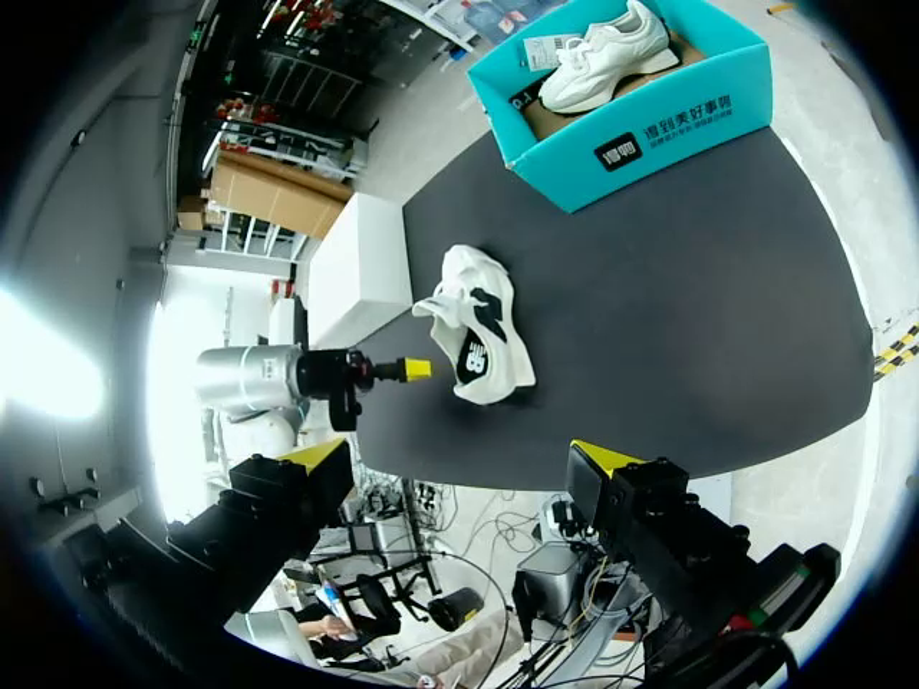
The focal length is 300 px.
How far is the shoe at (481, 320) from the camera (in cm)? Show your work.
True span ≈ 13.3 cm
Edges: (436, 342), (511, 307)
Span in pixels = √((511 − 436)² + (342 − 307)²) = 83 px
Depth = focal length × true span / span in pixels = 300 × 13.3 / 83 = 48.1 cm
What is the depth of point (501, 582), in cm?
132.1
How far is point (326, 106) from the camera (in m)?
3.120
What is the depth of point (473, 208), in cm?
57.7
